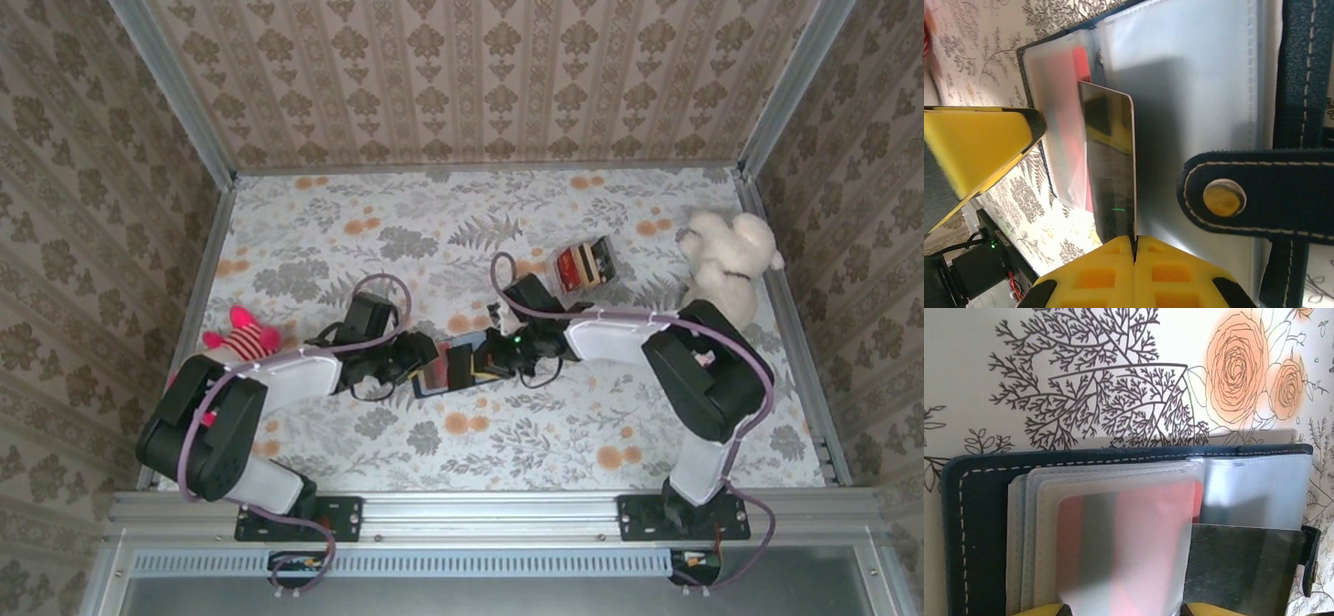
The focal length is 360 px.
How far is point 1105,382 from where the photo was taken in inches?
3.85

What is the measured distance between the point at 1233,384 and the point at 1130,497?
6.5cm

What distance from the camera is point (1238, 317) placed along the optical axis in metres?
0.131

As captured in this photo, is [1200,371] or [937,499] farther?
[1200,371]

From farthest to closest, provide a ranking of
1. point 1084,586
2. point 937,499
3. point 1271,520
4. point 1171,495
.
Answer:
point 1271,520 → point 1171,495 → point 1084,586 → point 937,499

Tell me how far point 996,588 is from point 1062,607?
17mm

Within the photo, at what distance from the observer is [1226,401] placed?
13.5 cm

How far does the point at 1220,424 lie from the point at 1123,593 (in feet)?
0.233

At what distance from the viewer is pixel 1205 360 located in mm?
123

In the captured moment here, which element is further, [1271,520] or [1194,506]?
[1271,520]

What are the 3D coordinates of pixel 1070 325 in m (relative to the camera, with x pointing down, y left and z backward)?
(-0.033, 0.014, -0.088)

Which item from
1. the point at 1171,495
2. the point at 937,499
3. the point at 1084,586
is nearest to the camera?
the point at 937,499

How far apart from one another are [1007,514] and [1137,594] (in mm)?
50

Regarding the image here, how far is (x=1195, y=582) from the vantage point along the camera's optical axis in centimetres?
13.0

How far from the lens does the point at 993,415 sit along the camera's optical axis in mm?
79

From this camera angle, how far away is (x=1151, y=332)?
0.346 ft

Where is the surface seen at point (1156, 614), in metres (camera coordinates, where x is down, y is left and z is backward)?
(0.051, -0.009, -0.117)

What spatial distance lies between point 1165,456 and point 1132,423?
16 mm

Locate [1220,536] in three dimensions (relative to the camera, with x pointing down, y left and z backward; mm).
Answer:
(29, -35, -137)

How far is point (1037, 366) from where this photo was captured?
0.084 m

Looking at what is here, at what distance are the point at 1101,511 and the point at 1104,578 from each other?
20 millimetres

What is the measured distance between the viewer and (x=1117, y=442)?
10.4cm
